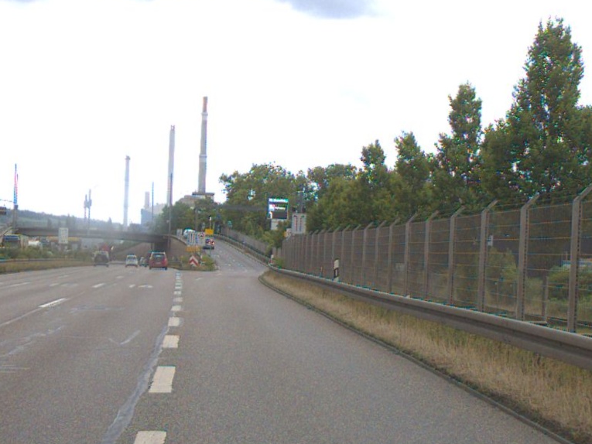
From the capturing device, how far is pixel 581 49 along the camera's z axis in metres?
28.6

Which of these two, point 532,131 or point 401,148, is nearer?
point 532,131

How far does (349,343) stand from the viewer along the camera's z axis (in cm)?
2178

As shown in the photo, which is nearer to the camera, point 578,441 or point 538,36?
point 578,441

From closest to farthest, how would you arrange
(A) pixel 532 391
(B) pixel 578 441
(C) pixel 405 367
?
(B) pixel 578 441, (A) pixel 532 391, (C) pixel 405 367

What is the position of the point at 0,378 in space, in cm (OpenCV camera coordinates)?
(-356, 179, 1492)

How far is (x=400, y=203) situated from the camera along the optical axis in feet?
144

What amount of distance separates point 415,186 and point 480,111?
811 cm

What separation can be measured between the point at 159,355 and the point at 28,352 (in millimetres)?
2038

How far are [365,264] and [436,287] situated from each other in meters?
10.7

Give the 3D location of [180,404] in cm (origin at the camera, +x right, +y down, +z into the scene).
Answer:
(-117, 177, 1268)

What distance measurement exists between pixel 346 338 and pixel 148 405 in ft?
35.7

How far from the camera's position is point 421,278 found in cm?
2639

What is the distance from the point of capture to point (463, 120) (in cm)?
3601

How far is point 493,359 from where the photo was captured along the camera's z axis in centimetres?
1557

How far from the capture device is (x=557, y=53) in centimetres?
2825

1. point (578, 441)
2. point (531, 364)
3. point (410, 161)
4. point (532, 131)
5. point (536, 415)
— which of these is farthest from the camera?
point (410, 161)

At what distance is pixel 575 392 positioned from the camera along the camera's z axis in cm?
1188

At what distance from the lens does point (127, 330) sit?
949 inches

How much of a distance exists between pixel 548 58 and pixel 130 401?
17897 mm

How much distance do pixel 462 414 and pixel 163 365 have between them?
5895mm

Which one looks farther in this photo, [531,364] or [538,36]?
[538,36]

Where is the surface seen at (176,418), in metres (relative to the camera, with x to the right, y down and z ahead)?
(-1.11, 1.74, 11.54)
